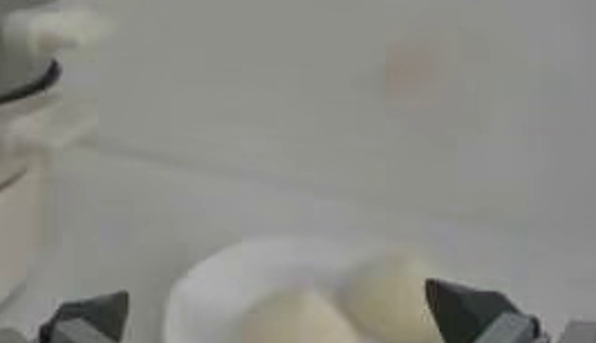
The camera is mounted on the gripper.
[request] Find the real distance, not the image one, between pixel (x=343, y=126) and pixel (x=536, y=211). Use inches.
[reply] 8.6 inches
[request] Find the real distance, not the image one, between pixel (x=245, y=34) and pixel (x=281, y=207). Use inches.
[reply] 6.9 inches
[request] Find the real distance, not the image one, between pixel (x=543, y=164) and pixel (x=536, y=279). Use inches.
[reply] 5.2 inches
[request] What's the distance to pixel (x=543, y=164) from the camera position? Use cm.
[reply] Somewhere near 76.9 centimetres.
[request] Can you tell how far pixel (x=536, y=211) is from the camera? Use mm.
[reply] Around 784 millimetres.
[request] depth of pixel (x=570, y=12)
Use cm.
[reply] About 72.5 centimetres.
